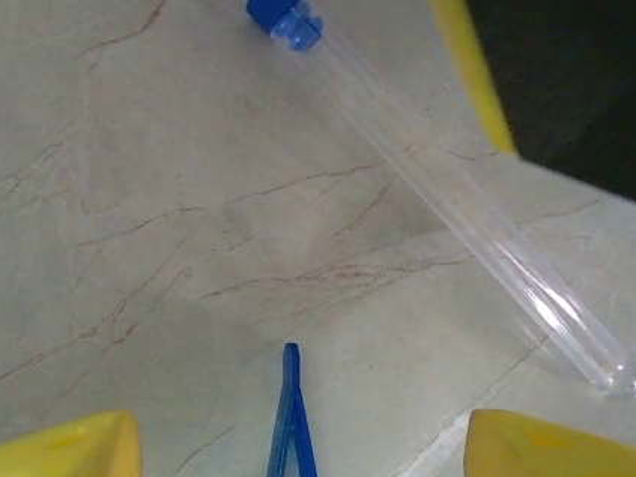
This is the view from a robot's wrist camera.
Depth order question: does the blue tweezers at <290, 382> come after point <74, 465> going away from the camera? (yes/no)
Answer:
Yes.
What depth does the camera see point <72, 56> at, in cm? Write numbers in words.
Answer:
Fifteen centimetres.
distance camera point <269, 48>
Give it in cm. Write numbers in words.
Answer:
Seventeen centimetres.
Find the distance between point <134, 42> and the camera. Give it in cm. Write numbers in words.
Answer:
Sixteen centimetres.
Could you estimate how far point <388, 351> is from the camera, in cm? Write numbers in words.
Answer:
Seventeen centimetres.
Tell me the distance between point <269, 48> and point <72, 56>. Give it in cm. Write numbers in words.
Answer:
Five centimetres.
In this picture, how far from the camera is point <412, 109>, in cm? Write numbers in words.
Answer:
Eighteen centimetres.
the depth at point <421, 461>, in cm? Write numbers in words.
Answer:
Sixteen centimetres.
